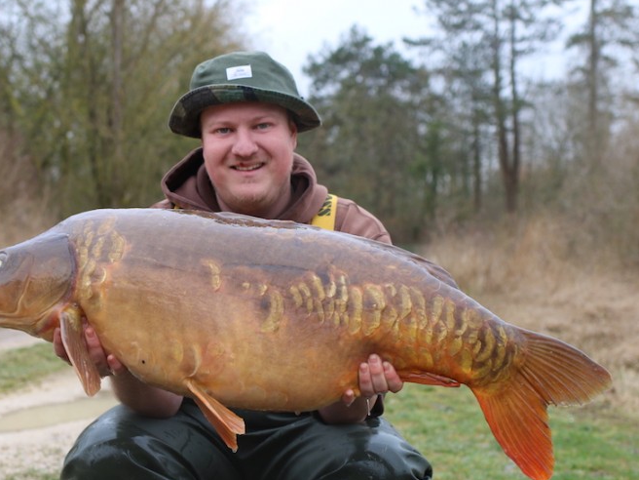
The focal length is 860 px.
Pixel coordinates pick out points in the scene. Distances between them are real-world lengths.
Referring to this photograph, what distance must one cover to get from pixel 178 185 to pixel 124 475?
983 millimetres

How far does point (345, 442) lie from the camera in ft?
7.97

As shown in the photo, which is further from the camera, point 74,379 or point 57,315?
point 74,379

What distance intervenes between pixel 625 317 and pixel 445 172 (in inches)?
798

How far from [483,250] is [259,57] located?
11798 millimetres

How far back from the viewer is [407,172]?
29465 mm

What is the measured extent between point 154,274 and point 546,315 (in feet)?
28.8

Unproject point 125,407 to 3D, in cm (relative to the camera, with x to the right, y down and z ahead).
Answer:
(-57, 49, 251)

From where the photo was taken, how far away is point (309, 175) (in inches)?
112

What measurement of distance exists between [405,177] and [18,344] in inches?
880

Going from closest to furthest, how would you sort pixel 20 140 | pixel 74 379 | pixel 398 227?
pixel 74 379, pixel 20 140, pixel 398 227

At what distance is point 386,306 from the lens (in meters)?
2.06

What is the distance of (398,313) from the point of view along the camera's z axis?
206 cm

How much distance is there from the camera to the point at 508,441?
84.5 inches

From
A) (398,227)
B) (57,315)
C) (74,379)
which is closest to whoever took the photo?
(57,315)

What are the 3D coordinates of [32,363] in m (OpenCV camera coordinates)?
(-2.39, 1.03, 7.12)

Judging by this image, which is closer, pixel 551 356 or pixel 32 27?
pixel 551 356

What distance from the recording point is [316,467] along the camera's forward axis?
2.41m

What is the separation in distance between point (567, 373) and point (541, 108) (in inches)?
975

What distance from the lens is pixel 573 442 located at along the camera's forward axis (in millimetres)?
5269

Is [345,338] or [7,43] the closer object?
[345,338]

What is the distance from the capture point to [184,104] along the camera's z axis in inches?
105

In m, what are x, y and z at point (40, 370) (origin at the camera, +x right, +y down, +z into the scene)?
(-2.23, 1.04, 6.84)
